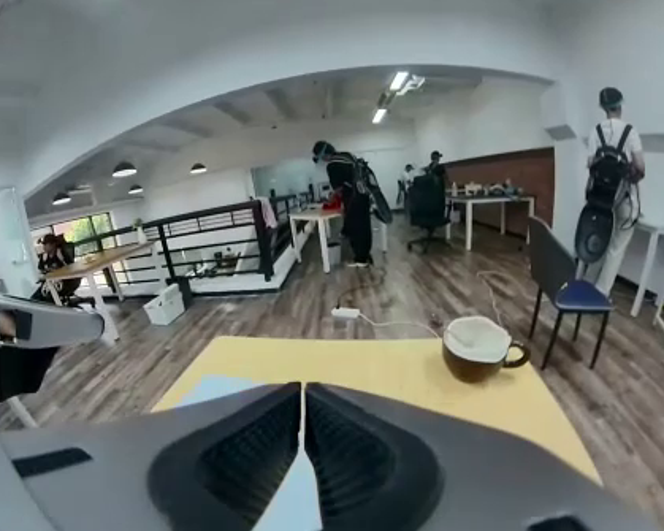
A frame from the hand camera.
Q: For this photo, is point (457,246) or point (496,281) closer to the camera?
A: Point (496,281)
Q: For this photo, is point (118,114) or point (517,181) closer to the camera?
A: Point (118,114)
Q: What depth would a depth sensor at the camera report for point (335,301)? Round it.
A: 2.2 m
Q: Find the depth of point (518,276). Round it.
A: 2.3 m
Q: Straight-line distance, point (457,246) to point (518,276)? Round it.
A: 1.3 m
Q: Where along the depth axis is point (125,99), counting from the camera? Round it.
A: 1.9 m
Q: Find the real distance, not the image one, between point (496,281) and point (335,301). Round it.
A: 1.7 m
